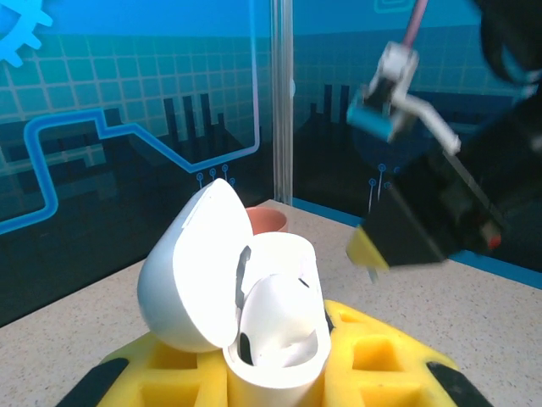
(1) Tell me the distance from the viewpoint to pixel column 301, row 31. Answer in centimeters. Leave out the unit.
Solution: 75.4
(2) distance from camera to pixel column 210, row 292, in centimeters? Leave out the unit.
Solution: 5.9
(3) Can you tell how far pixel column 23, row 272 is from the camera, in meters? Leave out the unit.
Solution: 0.505
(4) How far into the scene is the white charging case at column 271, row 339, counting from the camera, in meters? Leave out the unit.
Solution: 0.061
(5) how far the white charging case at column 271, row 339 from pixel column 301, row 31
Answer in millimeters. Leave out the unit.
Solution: 812
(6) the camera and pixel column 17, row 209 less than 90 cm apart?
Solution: Yes.
